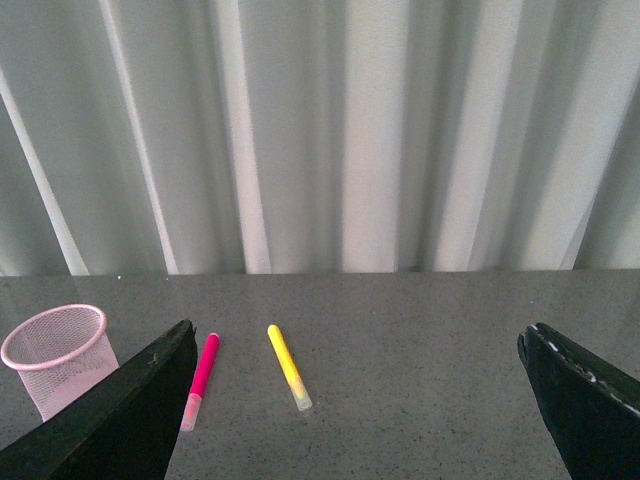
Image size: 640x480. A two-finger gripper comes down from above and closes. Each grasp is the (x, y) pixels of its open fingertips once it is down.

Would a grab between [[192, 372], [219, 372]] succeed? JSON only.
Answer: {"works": true}

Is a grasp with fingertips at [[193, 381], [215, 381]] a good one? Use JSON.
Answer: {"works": true}

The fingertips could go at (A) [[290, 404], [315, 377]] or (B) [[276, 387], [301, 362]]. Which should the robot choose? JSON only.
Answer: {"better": "B", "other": "slips"}

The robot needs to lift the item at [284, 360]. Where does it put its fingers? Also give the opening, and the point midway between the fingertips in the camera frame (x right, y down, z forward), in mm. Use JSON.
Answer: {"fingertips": [[271, 368], [299, 359]], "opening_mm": 35, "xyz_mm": [-42, 142, 475]}

